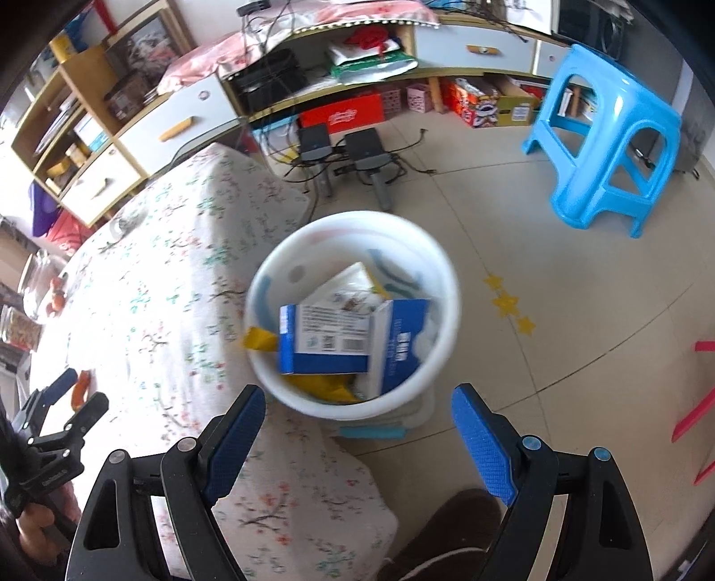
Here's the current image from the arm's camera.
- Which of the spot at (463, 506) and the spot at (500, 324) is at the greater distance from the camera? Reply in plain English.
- The spot at (500, 324), by depth.
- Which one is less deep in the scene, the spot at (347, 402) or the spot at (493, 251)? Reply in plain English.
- The spot at (347, 402) is in front.
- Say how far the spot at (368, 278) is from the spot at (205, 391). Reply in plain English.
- Around 0.194 meters, point to point.
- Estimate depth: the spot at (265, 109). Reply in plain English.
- Estimated at 0.612 meters.
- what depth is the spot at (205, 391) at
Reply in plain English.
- Roughly 0.201 meters.
